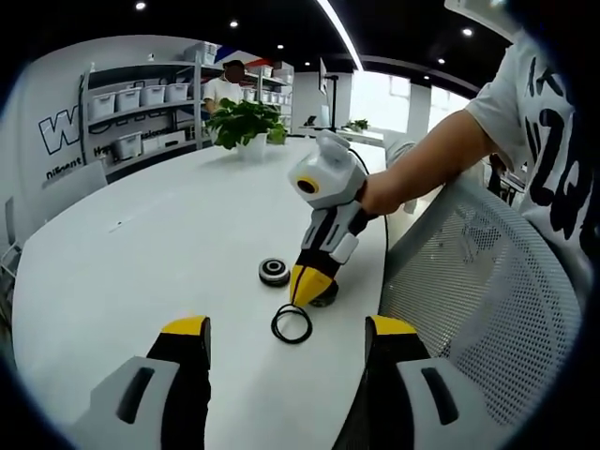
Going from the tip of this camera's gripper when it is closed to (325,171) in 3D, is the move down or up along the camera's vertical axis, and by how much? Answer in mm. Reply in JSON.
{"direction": "up", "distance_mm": 118}

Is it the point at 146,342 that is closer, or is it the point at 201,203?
the point at 146,342

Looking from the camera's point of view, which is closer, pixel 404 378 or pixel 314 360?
pixel 404 378

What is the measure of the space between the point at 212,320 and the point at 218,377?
7.5 cm

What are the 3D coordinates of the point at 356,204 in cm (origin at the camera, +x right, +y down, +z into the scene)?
(6.5, -2.5, 20.8)

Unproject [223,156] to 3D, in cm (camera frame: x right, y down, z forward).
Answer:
(-39.4, -38.9, 97.1)

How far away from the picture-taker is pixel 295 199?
0.502 m

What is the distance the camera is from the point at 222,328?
0.197m

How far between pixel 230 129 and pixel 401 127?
5071mm

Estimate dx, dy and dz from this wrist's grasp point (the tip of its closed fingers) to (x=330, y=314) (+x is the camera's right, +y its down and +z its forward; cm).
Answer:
(3.8, 4.7, 10.9)

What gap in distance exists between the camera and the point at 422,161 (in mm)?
224

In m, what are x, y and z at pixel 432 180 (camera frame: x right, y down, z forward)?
(0.196, -0.069, 0.231)

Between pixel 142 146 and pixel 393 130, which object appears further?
pixel 393 130

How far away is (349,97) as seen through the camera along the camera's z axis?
14.161 ft

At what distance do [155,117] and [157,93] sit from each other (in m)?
0.690

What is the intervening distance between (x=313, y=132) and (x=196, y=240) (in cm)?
192.3

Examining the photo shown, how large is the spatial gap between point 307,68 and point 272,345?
6066 mm

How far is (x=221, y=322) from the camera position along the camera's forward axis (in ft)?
0.673

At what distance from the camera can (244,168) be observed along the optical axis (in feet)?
2.461

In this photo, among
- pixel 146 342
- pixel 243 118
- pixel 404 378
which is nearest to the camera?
pixel 404 378

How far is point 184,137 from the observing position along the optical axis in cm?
214.9

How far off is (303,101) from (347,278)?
5.483m

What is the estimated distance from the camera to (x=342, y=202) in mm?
221

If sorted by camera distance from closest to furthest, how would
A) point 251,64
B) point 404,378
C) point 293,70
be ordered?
point 404,378
point 251,64
point 293,70

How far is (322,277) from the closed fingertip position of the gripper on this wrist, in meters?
0.089

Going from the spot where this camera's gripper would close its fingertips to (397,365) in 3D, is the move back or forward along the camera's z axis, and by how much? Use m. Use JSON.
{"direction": "back", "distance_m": 0.060}

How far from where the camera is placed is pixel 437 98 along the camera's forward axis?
3.388 m
